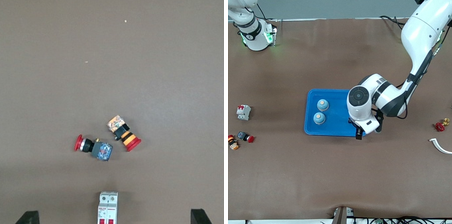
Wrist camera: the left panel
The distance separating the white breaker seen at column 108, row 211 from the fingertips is 360 mm.
